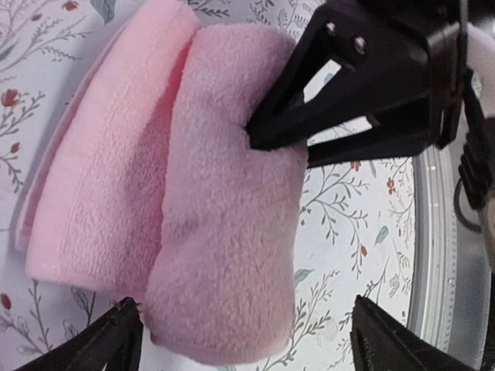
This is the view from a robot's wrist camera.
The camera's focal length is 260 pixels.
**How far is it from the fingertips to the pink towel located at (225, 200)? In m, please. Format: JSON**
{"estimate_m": 0.046}

